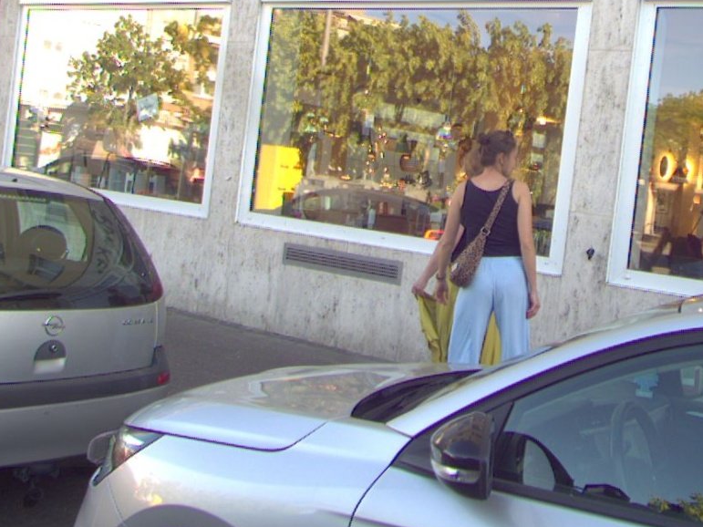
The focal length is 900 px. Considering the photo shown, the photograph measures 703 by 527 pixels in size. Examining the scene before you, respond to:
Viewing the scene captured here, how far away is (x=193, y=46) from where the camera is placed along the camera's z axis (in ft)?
52.2

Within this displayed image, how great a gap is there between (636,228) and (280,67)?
3841mm

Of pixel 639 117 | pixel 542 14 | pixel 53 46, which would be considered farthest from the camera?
pixel 53 46

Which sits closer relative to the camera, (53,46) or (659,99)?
(659,99)

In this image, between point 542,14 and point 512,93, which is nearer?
point 542,14

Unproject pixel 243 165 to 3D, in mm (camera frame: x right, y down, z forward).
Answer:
(-966, -867, 8360)

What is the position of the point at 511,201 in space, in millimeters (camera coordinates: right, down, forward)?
(852, -316, 4658)

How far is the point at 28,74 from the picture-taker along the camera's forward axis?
1057 centimetres

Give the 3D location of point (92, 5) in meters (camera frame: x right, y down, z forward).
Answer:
(-2.67, -2.60, 9.59)

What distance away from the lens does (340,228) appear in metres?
7.74

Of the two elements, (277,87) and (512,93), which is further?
(512,93)

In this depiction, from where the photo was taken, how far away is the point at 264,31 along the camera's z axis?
8.28 meters

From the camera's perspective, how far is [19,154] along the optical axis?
1056 cm

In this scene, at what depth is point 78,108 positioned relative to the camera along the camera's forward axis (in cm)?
1121

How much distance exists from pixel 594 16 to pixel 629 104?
69 centimetres

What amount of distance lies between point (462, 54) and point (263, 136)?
8873 millimetres

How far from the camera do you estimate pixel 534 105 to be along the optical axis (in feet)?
42.0

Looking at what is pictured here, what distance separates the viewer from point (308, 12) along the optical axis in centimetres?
818

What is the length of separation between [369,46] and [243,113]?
29.7ft

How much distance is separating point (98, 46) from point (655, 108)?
289 inches

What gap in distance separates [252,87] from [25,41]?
348cm

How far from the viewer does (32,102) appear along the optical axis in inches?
417

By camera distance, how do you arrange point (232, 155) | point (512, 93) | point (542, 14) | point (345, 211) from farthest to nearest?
point (512, 93)
point (345, 211)
point (232, 155)
point (542, 14)
